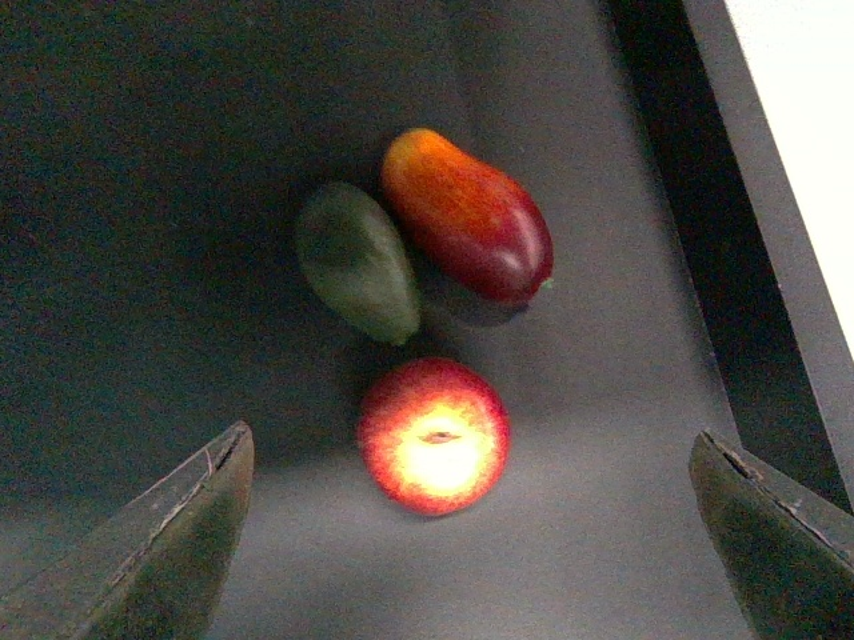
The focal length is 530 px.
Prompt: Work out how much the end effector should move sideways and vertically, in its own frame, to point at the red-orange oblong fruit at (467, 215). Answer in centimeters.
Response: 1.4 centimeters right, then 2.6 centimeters down

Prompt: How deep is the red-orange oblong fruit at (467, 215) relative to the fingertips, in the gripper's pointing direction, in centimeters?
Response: 21.5 centimeters

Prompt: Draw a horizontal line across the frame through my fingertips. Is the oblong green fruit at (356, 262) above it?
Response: yes

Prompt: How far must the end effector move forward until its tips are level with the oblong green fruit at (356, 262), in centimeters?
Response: 19.7 centimeters

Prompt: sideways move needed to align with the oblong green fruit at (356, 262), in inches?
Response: 1.9 inches left

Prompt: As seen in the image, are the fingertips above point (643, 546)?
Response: yes

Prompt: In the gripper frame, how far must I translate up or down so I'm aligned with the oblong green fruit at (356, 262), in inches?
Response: 1.8 inches down

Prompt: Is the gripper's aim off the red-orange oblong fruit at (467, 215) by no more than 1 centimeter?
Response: no

